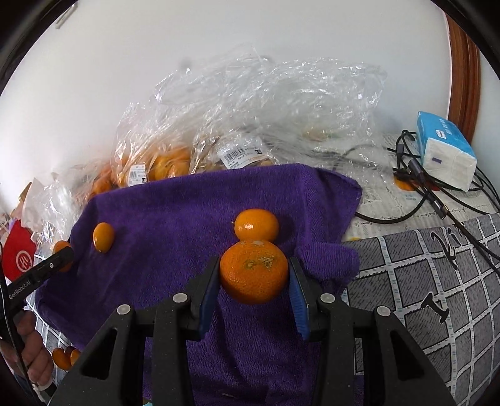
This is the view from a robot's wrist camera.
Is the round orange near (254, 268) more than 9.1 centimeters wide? nope
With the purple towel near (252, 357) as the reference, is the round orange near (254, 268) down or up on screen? up
